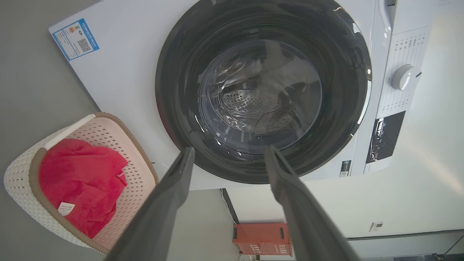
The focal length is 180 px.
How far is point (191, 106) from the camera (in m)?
0.447
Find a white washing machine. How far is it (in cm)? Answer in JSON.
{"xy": [227, 77], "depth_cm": 44.3}
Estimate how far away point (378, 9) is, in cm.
31.5
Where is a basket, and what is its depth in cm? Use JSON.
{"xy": [100, 129], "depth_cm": 42.4}
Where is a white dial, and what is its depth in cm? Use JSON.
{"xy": [406, 76], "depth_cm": 36.3}
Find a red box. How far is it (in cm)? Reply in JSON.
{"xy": [261, 238], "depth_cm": 145.7}
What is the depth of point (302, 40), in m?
0.344
